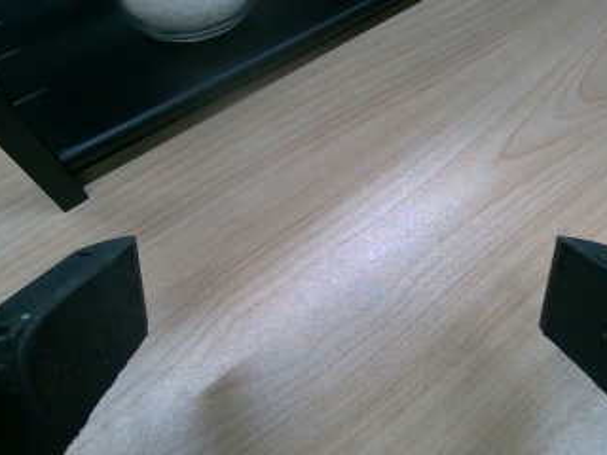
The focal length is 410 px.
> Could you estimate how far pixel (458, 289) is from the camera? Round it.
12 cm
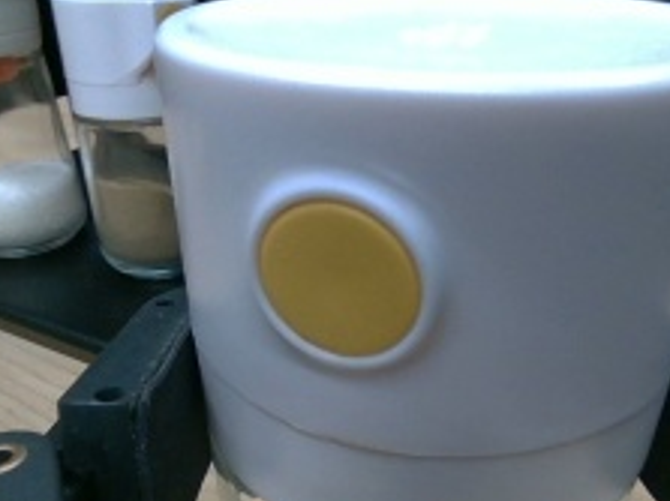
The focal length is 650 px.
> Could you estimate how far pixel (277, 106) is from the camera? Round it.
4 cm
